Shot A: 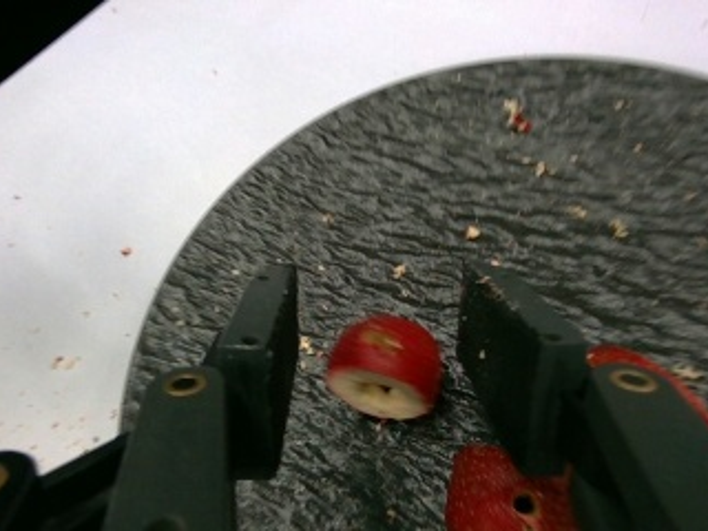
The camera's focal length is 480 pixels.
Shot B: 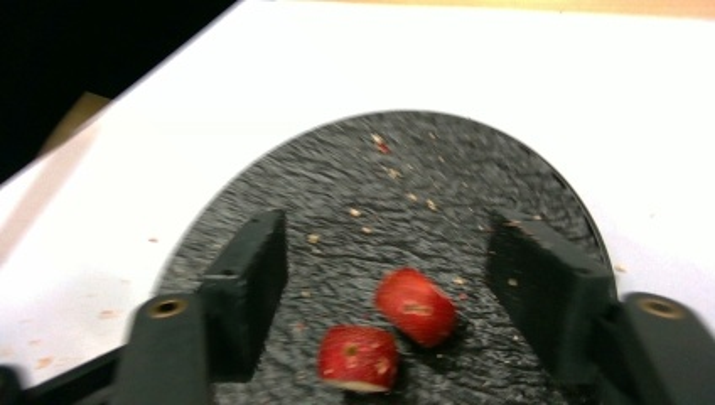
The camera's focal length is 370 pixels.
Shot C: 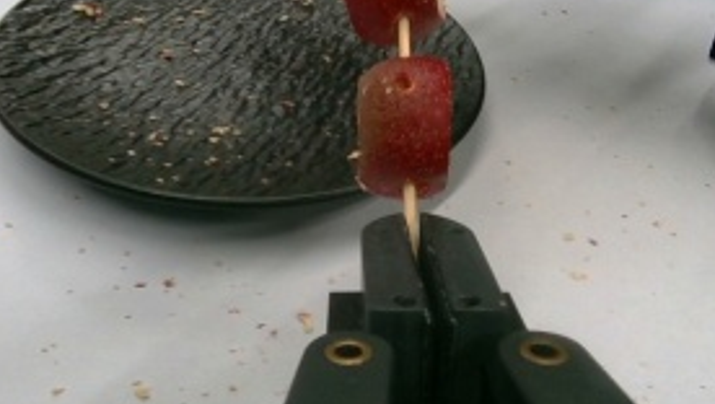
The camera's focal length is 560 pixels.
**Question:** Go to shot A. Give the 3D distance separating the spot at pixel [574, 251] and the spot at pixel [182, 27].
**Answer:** The distance separating the spot at pixel [574, 251] and the spot at pixel [182, 27] is roughly 29.0 centimetres.

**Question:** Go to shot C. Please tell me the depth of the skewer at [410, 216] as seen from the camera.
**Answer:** The distance between the lens and the skewer at [410, 216] is 10.7 centimetres.

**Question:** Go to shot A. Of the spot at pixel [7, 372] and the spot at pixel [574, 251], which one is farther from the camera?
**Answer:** Between the spot at pixel [574, 251] and the spot at pixel [7, 372], the more distant from the lens is the spot at pixel [7, 372].

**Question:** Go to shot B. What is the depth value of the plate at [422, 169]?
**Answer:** The plate at [422, 169] appears at a camera distance of 19.6 centimetres.

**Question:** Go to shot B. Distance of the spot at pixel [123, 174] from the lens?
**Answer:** The spot at pixel [123, 174] lies at roughly 32.1 centimetres from the camera.

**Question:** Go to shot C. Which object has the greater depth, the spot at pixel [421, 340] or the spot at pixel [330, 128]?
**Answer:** Between the spot at pixel [421, 340] and the spot at pixel [330, 128], the one lying at greater depth is the spot at pixel [330, 128].

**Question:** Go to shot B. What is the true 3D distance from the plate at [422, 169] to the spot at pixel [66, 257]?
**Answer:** Measured point to point, the plate at [422, 169] and the spot at pixel [66, 257] are 27.6 centimetres apart.

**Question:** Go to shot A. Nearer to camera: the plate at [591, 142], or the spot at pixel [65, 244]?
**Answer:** Of the two, the plate at [591, 142] and the spot at pixel [65, 244], the one nearest the camera is the plate at [591, 142].

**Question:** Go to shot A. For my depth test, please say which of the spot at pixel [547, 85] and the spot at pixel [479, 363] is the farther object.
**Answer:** Ranking the spot at pixel [547, 85] and the spot at pixel [479, 363] by depth, the farther comes out as the spot at pixel [547, 85].

